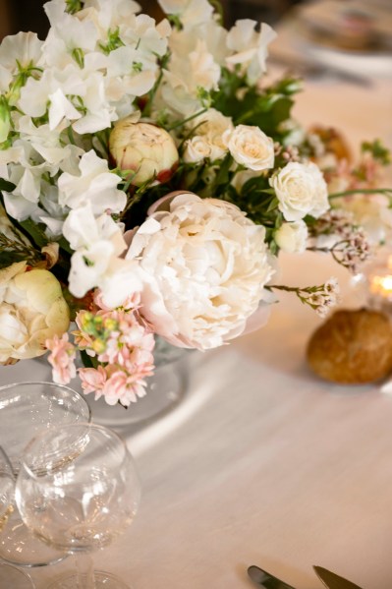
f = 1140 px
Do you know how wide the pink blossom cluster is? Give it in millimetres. around 70 millimeters
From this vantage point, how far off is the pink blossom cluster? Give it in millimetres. around 720 millimeters
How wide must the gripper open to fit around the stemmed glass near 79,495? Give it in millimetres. around 82 millimeters
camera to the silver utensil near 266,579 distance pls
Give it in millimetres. around 800 millimeters
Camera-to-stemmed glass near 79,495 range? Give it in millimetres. around 761 millimeters
